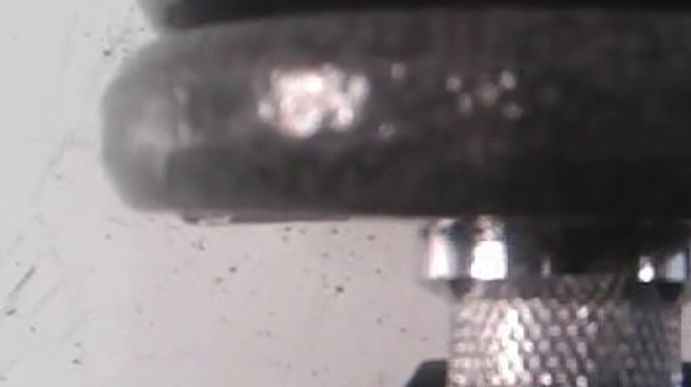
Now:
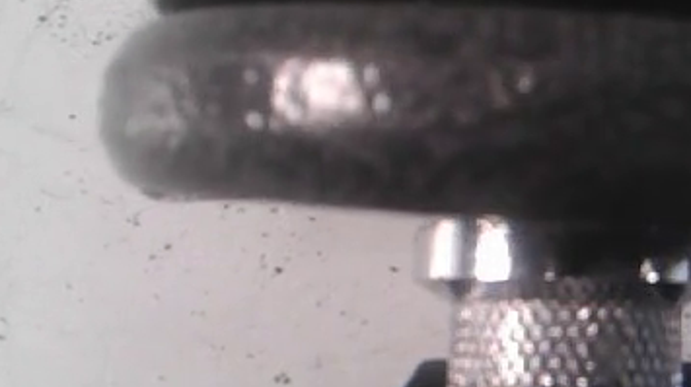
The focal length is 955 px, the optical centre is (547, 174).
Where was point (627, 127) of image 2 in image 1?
moved
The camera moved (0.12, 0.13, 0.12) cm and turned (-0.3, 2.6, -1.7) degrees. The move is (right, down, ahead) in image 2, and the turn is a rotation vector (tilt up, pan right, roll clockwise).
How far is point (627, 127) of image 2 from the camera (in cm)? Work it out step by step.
Match in image 1: it moved, so can't triangulate
Depth by eye ≈ 6.0 cm
